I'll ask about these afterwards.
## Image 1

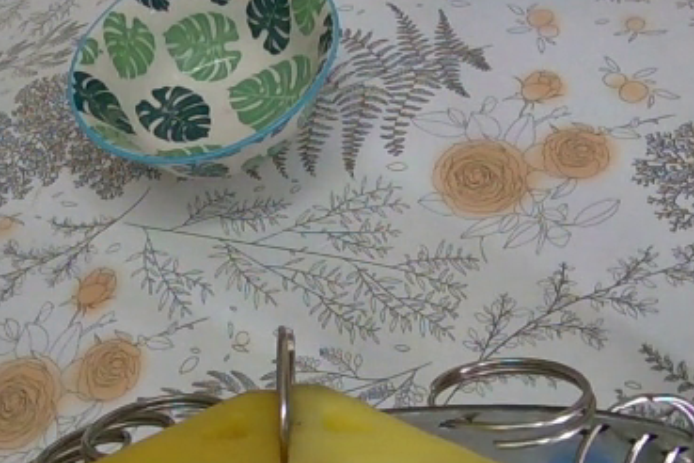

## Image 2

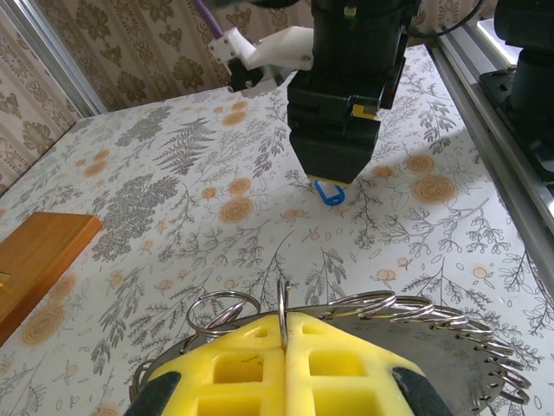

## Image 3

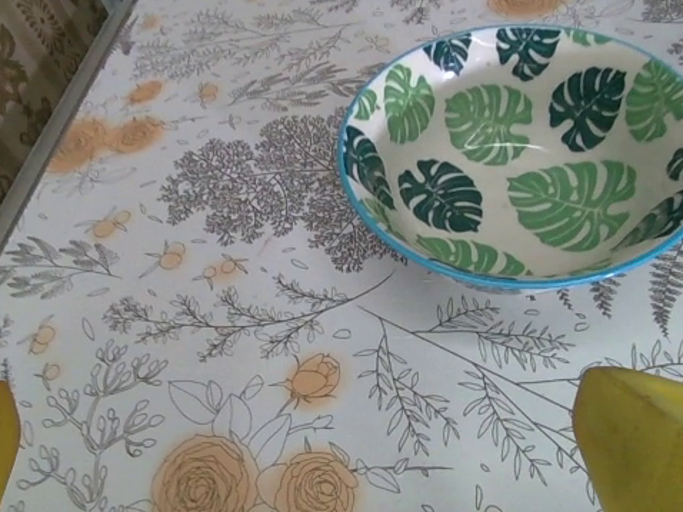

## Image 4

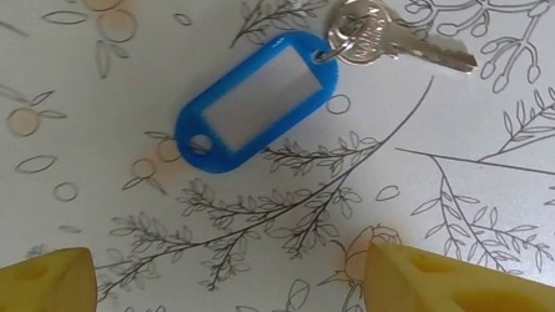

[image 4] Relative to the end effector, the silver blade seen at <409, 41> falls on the right.
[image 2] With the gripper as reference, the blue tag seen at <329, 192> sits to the right.
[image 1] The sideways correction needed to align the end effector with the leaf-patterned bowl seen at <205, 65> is 37 mm left.
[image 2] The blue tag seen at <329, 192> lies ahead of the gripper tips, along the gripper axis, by 253 mm.
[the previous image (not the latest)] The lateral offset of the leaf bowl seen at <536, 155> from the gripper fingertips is 105 mm right.
